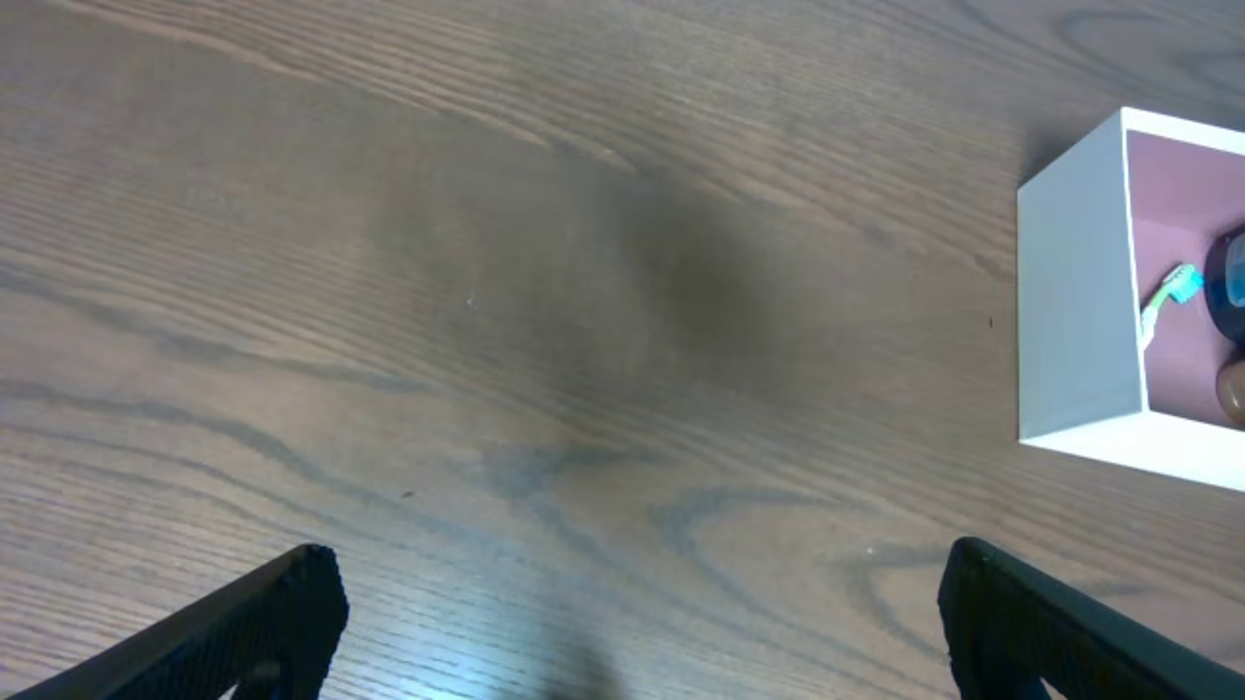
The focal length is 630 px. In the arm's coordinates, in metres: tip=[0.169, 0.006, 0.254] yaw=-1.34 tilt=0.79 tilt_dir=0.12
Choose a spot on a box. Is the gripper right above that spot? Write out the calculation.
Box: at (1125, 210)
Where the gripper would land: (569, 565)
Error right in the picture ≈ 0.294 m
Error up in the picture ≈ 0.188 m
Picture right, in the arm's axes = (cos(yaw), sin(yaw)) = (cos(-1.34), sin(-1.34)) = (0.229, -0.973)
Picture up, in the arm's axes = (-sin(yaw), cos(yaw)) = (0.973, 0.229)
Move = error right × picture right + error up × picture up = 0.294 × (0.229, -0.973) + 0.188 × (0.973, 0.229) = (0.250, -0.243) m
Target = tip + move = (0.169, 0.006) + (0.250, -0.243) = (0.419, -0.237) m
Length of the move = √(0.250² + (-0.243)²) = 0.349 m
Lined up (within 0.02 m)? 0.349 ≥ 0.02, so no
